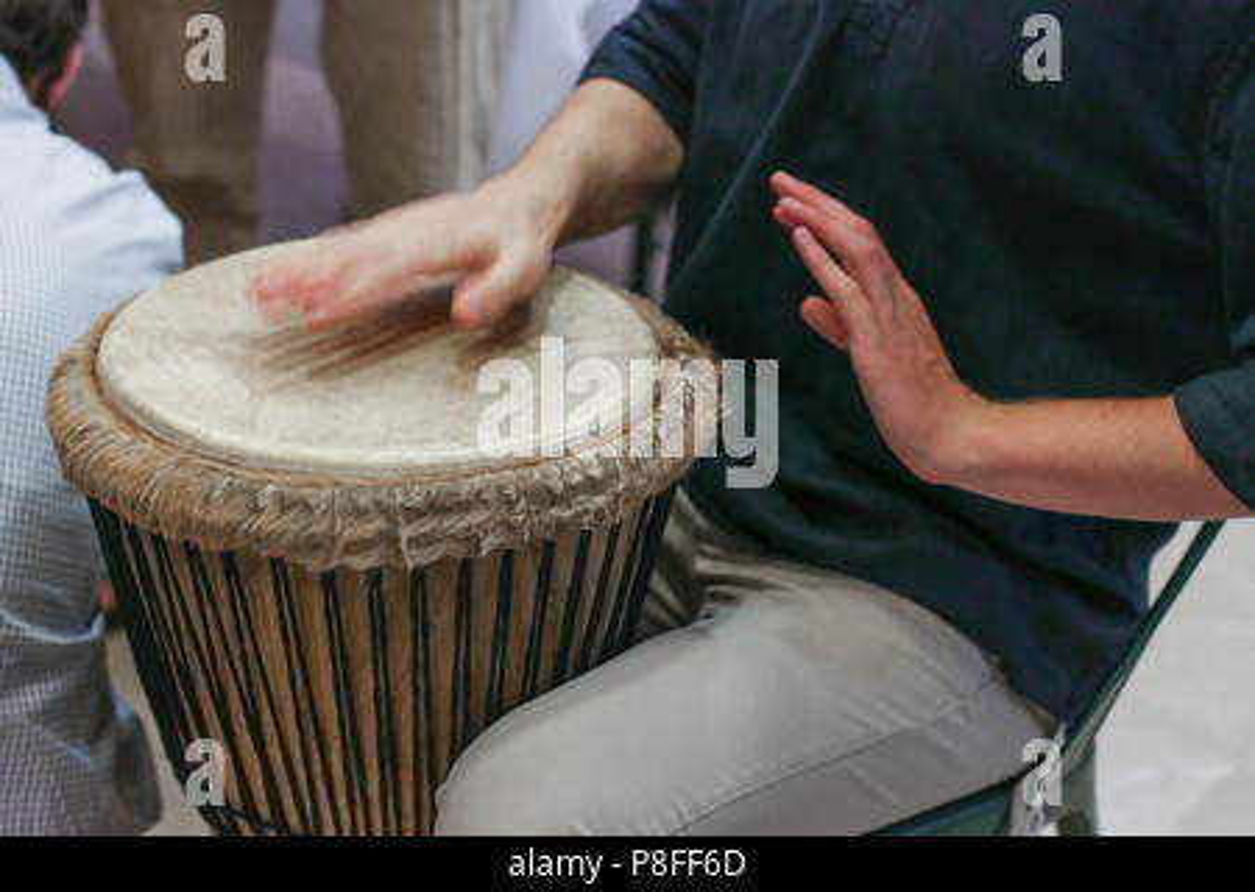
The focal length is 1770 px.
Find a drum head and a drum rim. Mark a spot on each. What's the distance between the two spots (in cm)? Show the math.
Drum head: at (355, 374), depth ≈ 107.4 cm
Drum rim: at (366, 497), depth ≈ 98.1 cm
Offset across the image ≈ 7.5 cm
Depth offset = 107.4 − 98.1 = 9.3 cm
Total distance = √(offset across the image² + depth offset²) = √(7.5² + 9.3²) = 11.9 cm
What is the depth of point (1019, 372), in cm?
110.3
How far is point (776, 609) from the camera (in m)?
1.16
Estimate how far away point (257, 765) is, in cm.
117.0
